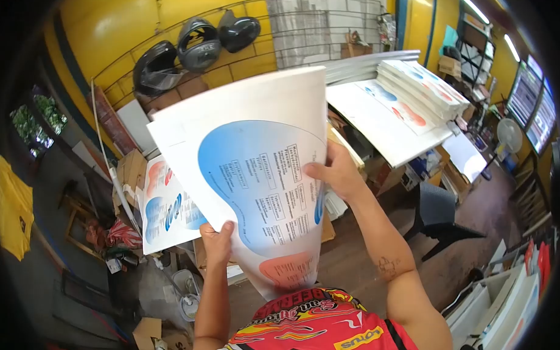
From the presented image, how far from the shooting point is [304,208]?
32.1 centimetres

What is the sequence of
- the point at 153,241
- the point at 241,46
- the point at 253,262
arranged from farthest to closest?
the point at 241,46, the point at 153,241, the point at 253,262

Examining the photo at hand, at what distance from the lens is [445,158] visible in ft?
4.213

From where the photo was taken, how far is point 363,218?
1.008 feet

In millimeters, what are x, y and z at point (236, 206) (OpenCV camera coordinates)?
(-71, 51, 300)

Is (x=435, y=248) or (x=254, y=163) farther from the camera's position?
(x=435, y=248)

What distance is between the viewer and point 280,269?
0.428 m

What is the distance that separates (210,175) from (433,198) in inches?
54.18

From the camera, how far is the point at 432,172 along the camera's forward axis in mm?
1315

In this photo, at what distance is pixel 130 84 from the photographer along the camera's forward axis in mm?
855

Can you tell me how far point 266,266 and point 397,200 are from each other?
120.7 centimetres

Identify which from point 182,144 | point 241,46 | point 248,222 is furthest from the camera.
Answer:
point 241,46

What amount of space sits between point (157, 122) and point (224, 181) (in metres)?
0.133

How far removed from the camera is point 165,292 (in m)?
1.152

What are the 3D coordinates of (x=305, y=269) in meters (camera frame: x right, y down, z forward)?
(0.071, 0.263, 0.471)

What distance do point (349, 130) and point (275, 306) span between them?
4.090ft

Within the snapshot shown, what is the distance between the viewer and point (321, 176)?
27.7 cm

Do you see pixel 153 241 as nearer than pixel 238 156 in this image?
No

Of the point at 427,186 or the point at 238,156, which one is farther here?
the point at 427,186

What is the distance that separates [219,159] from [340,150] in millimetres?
190

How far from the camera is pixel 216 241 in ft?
1.093

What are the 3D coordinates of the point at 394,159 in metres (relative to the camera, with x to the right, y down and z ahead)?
(0.611, -0.087, 0.857)

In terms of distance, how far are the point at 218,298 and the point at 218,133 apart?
349 mm
